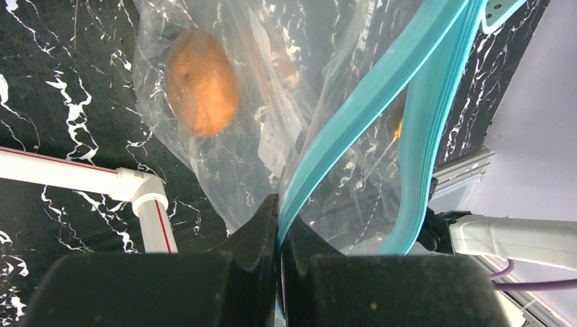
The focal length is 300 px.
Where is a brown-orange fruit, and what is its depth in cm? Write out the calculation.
Position in the image: (203, 90)
Opposite edges: (180, 35), (220, 131)
Span in the image = sqrt((220 - 180)^2 + (131 - 35)^2) = 104 px
Actual span: about 9.4 cm
Depth = focal length * actual span / span in the image = 300 * 9.4 / 104 = 27.1 cm
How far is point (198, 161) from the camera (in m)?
0.351
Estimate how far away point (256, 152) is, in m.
0.385
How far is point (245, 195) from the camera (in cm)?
40.9
